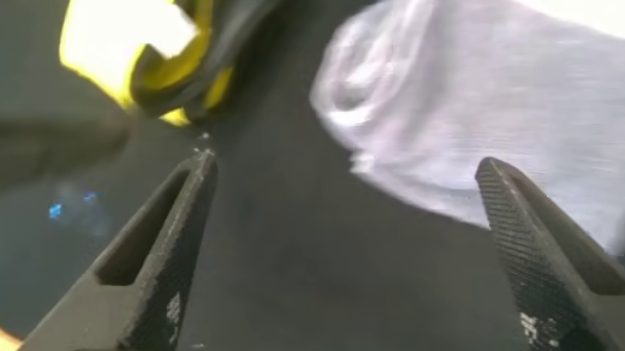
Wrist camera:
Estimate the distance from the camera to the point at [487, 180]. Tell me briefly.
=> Close to 128 mm.
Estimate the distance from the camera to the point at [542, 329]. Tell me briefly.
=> Close to 93 mm.
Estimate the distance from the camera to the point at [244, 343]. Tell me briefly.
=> Close to 288 mm.
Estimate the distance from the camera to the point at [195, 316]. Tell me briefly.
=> Close to 301 mm.
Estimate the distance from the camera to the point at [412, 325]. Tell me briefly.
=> Close to 252 mm.
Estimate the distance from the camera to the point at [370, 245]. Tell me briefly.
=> Close to 262 mm.
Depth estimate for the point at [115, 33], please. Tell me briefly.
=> Maybe 264 mm.
